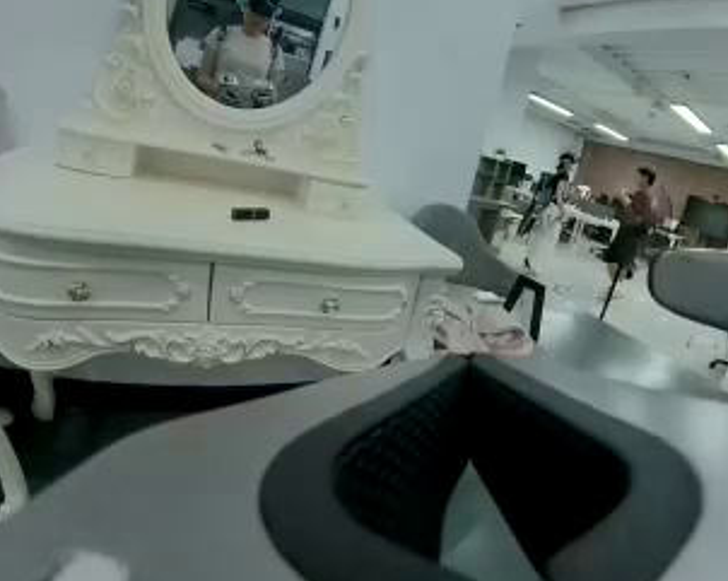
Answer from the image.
Prompt: Is the gap between the camera and pixel (476, 18) smaller than 20 in?
A: Yes
B: No
Response: B

Prompt: Is the gap between the camera and pixel (304, 182) smaller than 14 in?
A: Yes
B: No
Response: B

Prompt: Is the gap between the camera and pixel (468, 56) smaller than 30 in?
A: No
B: Yes
Response: A

Prompt: Is the gap between the camera and pixel (471, 102) smaller than 29 in?
A: Yes
B: No
Response: B

Prompt: Is the gap between the camera and pixel (408, 56) smaller than 70 in?
A: No
B: Yes
Response: B

Prompt: Is the gap between the camera and pixel (370, 80) smaller than 18 in?
A: No
B: Yes
Response: A

Prompt: Find the depth of pixel (478, 68).
A: 163.9 in
B: 40.0 in
C: 81.0 in
D: 19.8 in
Response: B

